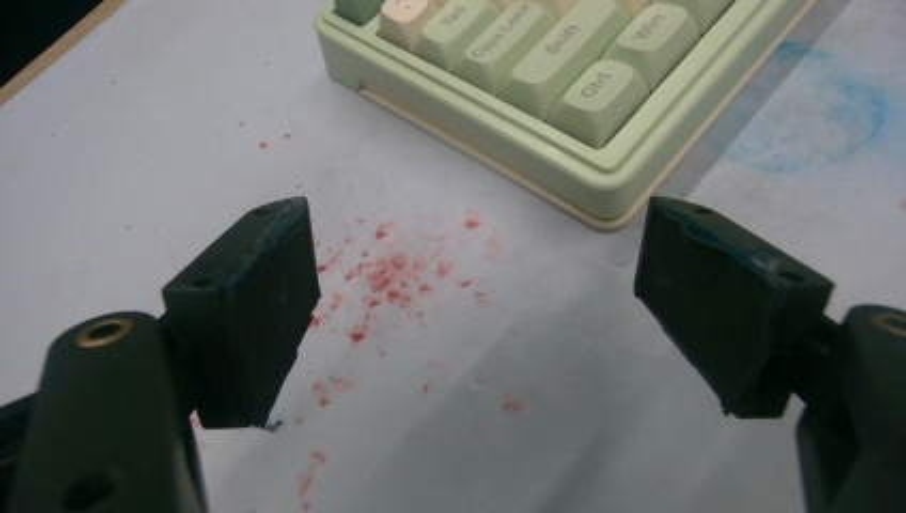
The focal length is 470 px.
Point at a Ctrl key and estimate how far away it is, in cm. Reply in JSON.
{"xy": [599, 103], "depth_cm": 11.9}
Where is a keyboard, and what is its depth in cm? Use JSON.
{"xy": [573, 90], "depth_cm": 12.4}
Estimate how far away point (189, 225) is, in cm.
19.3
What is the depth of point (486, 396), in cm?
12.4
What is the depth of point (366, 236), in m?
0.161
